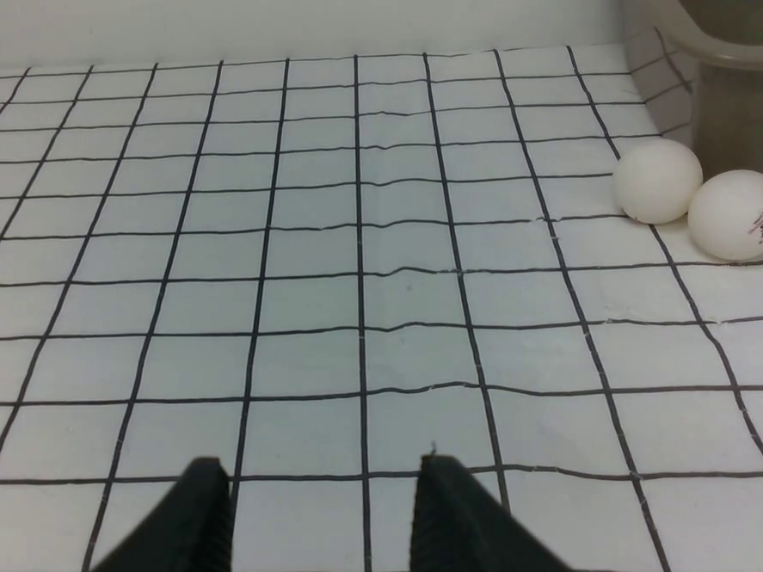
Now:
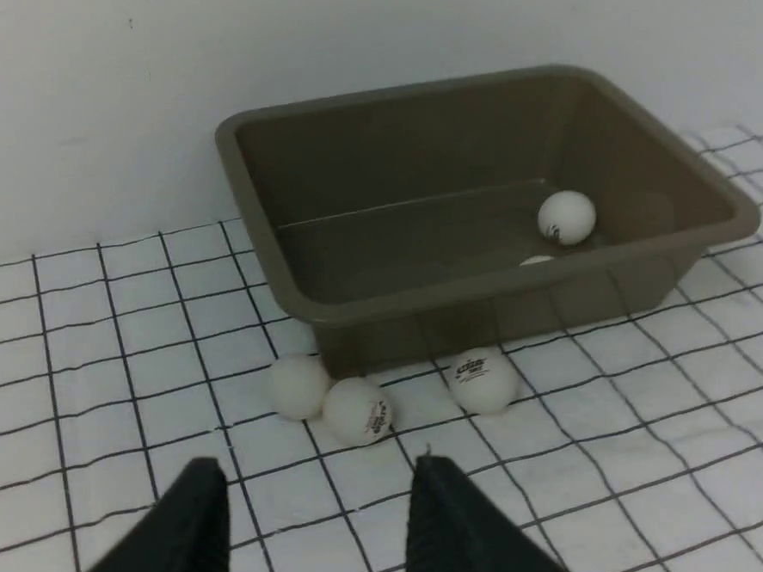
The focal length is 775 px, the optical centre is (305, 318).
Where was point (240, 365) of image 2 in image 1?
[575, 171]
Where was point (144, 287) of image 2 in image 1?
[470, 91]
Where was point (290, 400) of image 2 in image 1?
[646, 189]
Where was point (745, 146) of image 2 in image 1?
out of view
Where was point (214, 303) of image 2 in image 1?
[550, 112]
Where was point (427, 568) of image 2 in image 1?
on the gripper
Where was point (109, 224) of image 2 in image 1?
[443, 27]
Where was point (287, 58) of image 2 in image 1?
out of view
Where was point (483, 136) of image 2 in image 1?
out of view
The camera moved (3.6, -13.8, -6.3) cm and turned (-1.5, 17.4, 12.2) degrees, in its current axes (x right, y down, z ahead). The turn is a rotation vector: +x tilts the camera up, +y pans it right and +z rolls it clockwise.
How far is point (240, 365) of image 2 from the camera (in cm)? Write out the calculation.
In image 1: (575, 171)
Lens distortion: small
With the camera's turn undone = (575, 171) rotated by (1.5, -17.4, -12.2) degrees = (295, 131)
Shift in y = 131 − 365 = -234 px
Pixels from centre = 131 − 318 = -187 px
Depth = (focal length × move down − pixels from centre × move ahead) / shift = (775 × (-13.8) − (-187) × (-6.3)) / (-234) = (-10695 − 1178.1) / (-234) = -11873.1 / (-234) = 50.7 cm
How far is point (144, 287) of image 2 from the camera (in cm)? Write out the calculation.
In image 1: (470, 91)
Lens distortion: small
With the camera's turn undone = (470, 91) rotated by (1.5, -17.4, -12.2) degrees = (180, 66)
Shift in y = 66 − 287 = -221 px
Pixels from centre = 66 − 318 = -252 px
Depth = (focal length × move down − pixels from centre × move ahead) / shift = (775 × (-13.8) − (-252) × (-6.3)) / (-221) = (-10695 − 1587.6) / (-221) = -12282.6 / (-221) = 55.6 cm
